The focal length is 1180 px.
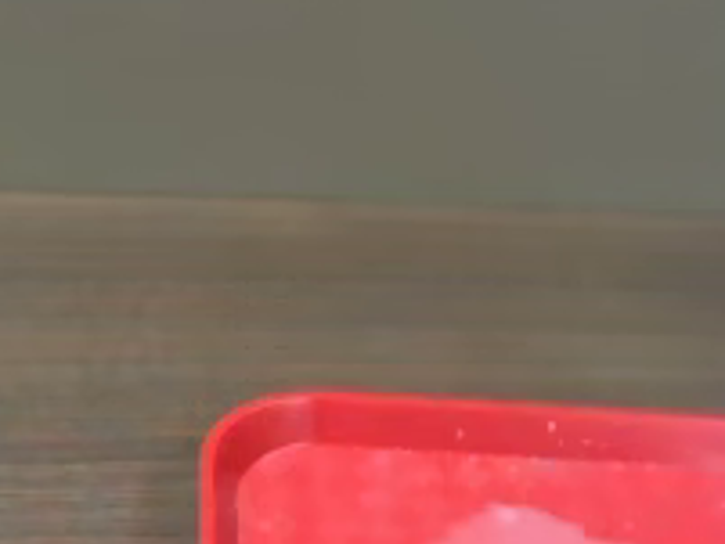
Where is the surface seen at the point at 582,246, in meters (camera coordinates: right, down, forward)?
(0.108, -0.012, 0.620)

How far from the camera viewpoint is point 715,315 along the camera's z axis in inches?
22.31

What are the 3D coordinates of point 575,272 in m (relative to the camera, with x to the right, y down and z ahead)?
(0.100, 0.001, 0.592)

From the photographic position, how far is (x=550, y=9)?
1.983 ft

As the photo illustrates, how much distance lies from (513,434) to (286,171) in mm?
235

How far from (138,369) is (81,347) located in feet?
0.095

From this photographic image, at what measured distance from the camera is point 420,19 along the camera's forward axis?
59.4 centimetres

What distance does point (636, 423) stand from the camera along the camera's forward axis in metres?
0.444

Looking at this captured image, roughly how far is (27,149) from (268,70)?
129 millimetres

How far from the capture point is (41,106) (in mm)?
577

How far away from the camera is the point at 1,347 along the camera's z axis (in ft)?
1.503

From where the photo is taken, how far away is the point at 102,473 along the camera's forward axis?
1.289ft

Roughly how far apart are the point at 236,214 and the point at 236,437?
215mm

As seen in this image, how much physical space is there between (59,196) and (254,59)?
0.122 m

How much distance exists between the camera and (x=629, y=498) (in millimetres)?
422

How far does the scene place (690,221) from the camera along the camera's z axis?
667 mm

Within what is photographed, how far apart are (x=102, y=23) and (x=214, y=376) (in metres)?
0.202

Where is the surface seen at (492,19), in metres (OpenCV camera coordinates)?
(0.060, -0.123, 0.602)
